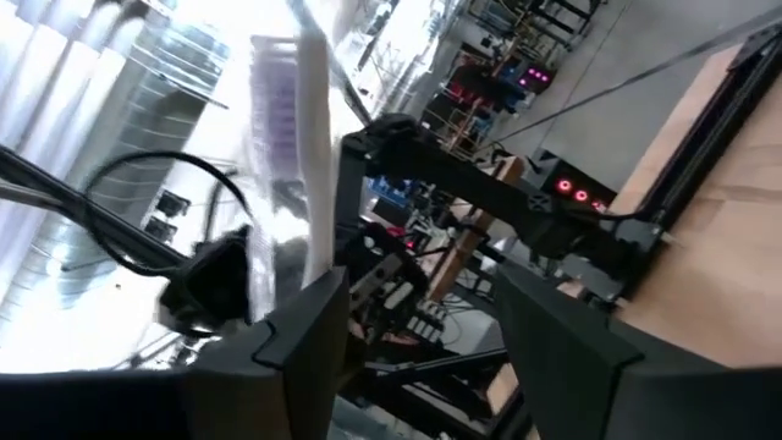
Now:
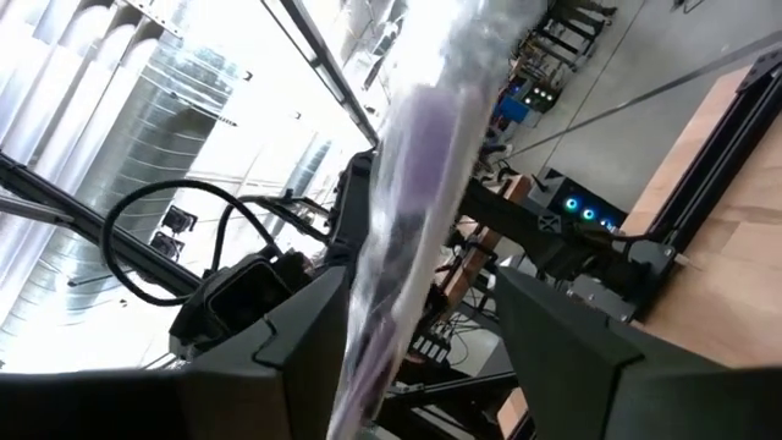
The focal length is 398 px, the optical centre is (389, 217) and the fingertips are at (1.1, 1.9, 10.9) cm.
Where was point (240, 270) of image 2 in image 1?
[216, 250]
